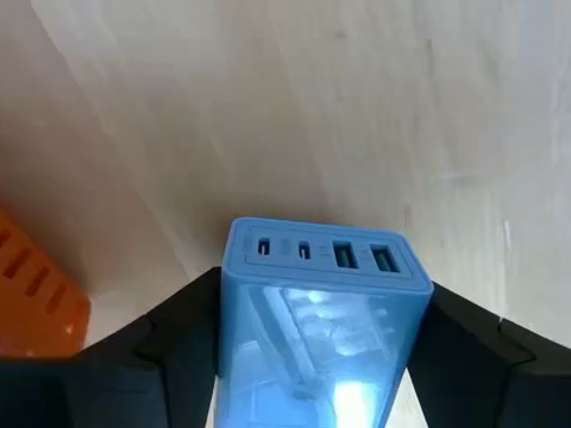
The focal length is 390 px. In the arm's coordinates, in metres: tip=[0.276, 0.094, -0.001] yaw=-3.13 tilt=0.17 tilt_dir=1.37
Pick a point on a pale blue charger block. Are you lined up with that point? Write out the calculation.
Pale blue charger block: pixel (322, 302)
Where the gripper would land: (307, 285)
Gap right in the picture ≈ 0.002 m
Gap up in the picture ≈ 0.016 m (as if seen from straight overhead; perspective puts the point's pixel below the landing spot)
Picture right, in the arm's axes = (cos(yaw), sin(yaw)) = (cos(-3.13), sin(-3.13)) = (-1.000, -0.012)
Picture up, in the arm's axes = (-sin(yaw), cos(yaw)) = (0.012, -1.000)
Move = gap right * picture right + gap up * picture up = 0.002 * (-1.000, -0.012) + 0.016 * (0.012, -1.000) = (-0.002, -0.016) m
Goal = tip + move = (0.276, 0.094) + (-0.002, -0.016) = (0.274, 0.078) m
Length of the move = sqrt((-0.002)^2 + (-0.016)^2) = 0.016 m
Lined up (within 0.02 m)? 0.016 < 0.02, so yes
